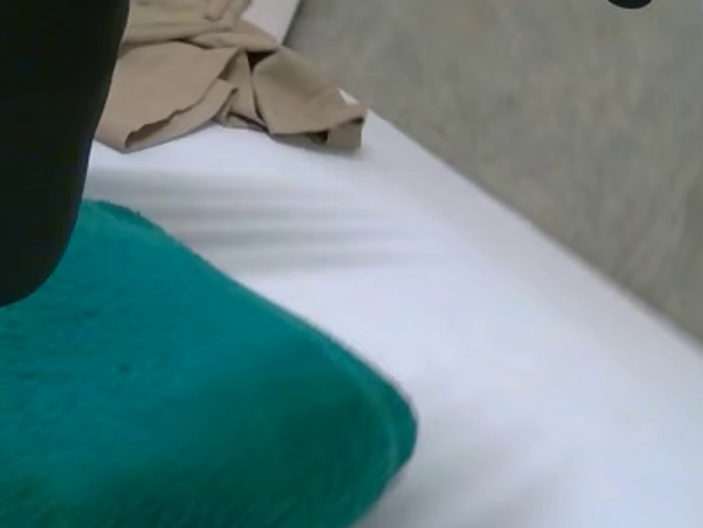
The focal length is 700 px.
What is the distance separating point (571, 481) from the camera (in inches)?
13.56

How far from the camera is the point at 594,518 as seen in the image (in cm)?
32.5

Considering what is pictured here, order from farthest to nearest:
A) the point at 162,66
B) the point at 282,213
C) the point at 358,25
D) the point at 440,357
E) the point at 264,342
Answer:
the point at 358,25 > the point at 162,66 > the point at 282,213 > the point at 440,357 > the point at 264,342

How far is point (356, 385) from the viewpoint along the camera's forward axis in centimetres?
27.0

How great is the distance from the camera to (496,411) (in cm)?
37.2

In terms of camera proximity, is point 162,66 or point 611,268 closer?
point 162,66

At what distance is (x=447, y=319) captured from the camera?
443 millimetres

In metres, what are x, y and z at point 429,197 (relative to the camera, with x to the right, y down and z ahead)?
(0.075, -0.063, 0.659)

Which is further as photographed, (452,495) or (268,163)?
(268,163)

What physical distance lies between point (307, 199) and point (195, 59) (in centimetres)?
16.8

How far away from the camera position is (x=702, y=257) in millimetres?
639

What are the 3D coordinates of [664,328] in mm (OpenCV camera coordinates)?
(299, 62, 645)

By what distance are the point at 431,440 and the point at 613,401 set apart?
17.8cm

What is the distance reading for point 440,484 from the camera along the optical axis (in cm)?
30.2

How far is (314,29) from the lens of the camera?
955 millimetres

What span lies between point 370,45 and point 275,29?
0.489ft

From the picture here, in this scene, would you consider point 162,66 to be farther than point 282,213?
Yes

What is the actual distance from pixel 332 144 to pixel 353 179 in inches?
2.12

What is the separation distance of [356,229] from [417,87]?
1.299 feet

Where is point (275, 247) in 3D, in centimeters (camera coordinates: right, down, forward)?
(-4.5, -1.0, 42.9)

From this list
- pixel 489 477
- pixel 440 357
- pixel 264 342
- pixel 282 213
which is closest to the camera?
pixel 264 342

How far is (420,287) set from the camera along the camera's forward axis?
18.47 inches

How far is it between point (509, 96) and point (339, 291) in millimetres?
444
